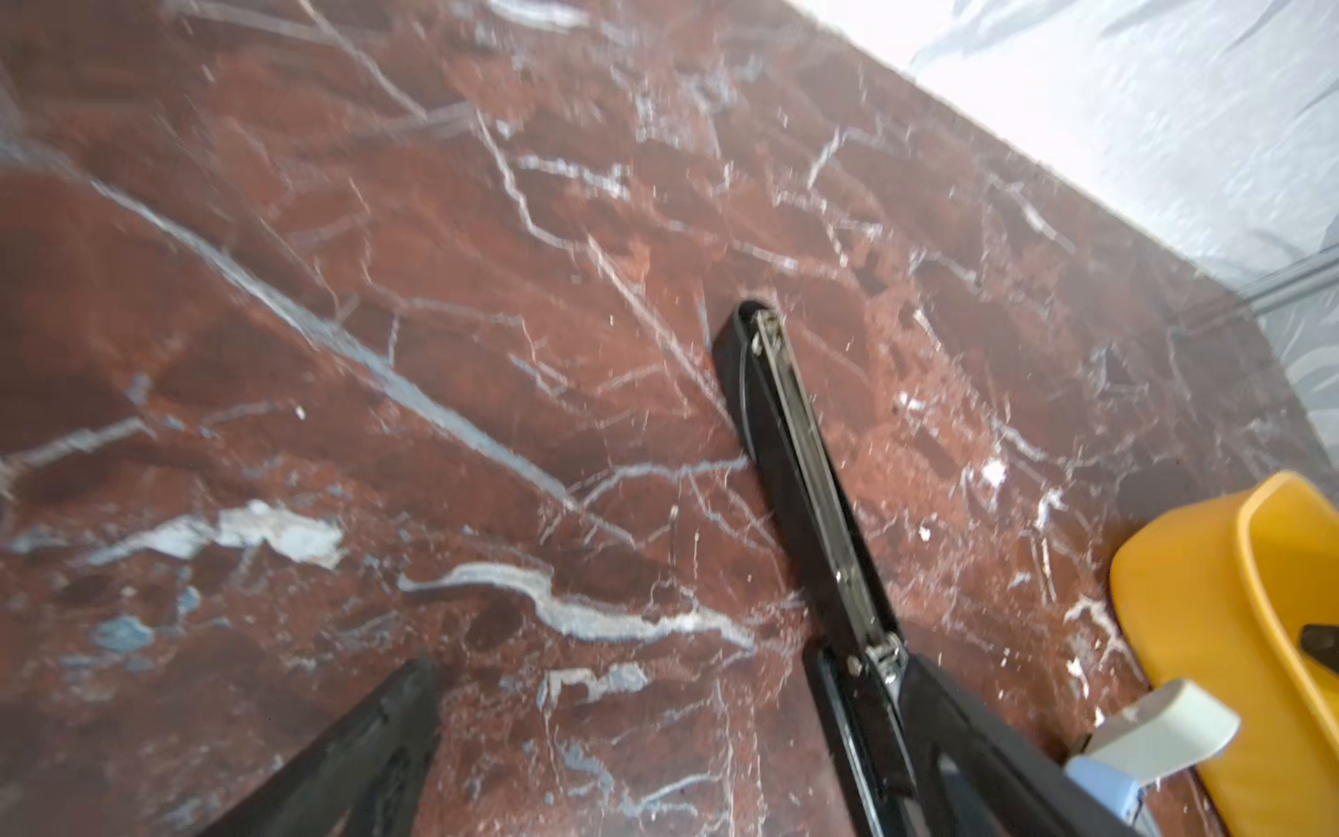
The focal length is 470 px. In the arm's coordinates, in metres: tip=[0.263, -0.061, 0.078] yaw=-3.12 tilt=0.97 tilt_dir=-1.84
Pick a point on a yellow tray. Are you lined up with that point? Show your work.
Yellow tray: pixel (1224, 573)
Spot straight below the gripper: (577, 677)
Offset right in the picture ~ 0.303 m
Offset up in the picture ~ 0.037 m
Picture right, in the arm's axes = (cos(yaw), sin(yaw)) = (cos(-3.12), sin(-3.12)) = (-1.000, -0.022)
Picture up, in the arm's axes = (-sin(yaw), cos(yaw)) = (0.022, -1.000)
Move = offset right * picture right + offset up * picture up = 0.303 * (-1.000, -0.022) + 0.037 * (0.022, -1.000) = (-0.302, -0.044) m
New position = tip + move = (0.263, -0.061) + (-0.302, -0.044) = (-0.039, -0.105) m
Length of the move = sqrt((-0.302)**2 + (-0.044)**2) = 0.305 m
Lined up (within 0.02 m)? 0.305 >= 0.02, so no
